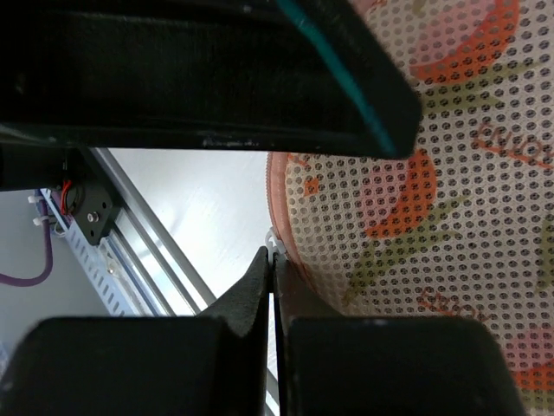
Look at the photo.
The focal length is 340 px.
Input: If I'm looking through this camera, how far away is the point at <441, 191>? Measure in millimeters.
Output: 101
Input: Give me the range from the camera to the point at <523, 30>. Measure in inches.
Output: 3.4
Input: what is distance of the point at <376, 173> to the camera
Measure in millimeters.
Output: 106
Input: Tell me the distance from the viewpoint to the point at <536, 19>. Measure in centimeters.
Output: 8.5
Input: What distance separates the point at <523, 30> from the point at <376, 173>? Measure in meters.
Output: 0.051
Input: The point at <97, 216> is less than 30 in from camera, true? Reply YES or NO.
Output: YES
